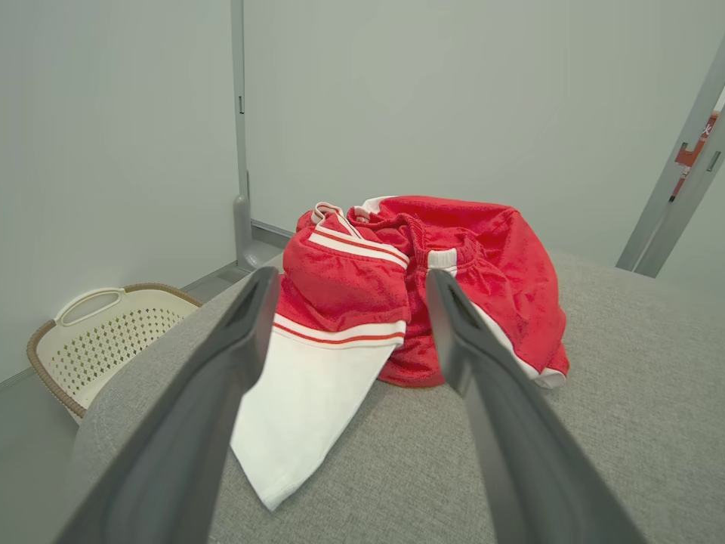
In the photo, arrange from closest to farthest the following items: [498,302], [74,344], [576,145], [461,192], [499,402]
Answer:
1. [499,402]
2. [498,302]
3. [74,344]
4. [576,145]
5. [461,192]

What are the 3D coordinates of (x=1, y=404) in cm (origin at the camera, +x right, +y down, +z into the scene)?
(-65.3, 24.3, 61.5)

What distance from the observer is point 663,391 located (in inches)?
11.46

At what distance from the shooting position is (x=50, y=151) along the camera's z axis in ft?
1.61

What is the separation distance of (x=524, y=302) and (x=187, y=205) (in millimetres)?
685

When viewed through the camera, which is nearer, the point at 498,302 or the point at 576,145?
the point at 498,302

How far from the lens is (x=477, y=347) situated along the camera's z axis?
0.259 ft

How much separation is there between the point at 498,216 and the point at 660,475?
0.23 meters

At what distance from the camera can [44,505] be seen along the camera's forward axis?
49.5cm

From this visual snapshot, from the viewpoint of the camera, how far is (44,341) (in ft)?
1.84

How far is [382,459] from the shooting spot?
0.767 feet

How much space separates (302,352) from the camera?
280mm

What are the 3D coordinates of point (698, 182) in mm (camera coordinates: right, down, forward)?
(595, -159, 661)

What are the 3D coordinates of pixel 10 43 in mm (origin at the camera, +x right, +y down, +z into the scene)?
(-438, -285, 405)

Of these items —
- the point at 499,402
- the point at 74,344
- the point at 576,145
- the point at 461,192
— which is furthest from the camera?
the point at 461,192

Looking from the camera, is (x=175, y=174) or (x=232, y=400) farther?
(x=175, y=174)

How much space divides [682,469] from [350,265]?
0.25 m

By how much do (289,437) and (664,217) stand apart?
0.80m

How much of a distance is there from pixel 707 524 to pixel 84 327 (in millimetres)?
802

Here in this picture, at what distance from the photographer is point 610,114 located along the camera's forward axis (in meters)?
0.67

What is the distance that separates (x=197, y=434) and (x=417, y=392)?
8.98 inches

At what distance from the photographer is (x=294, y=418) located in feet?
0.78
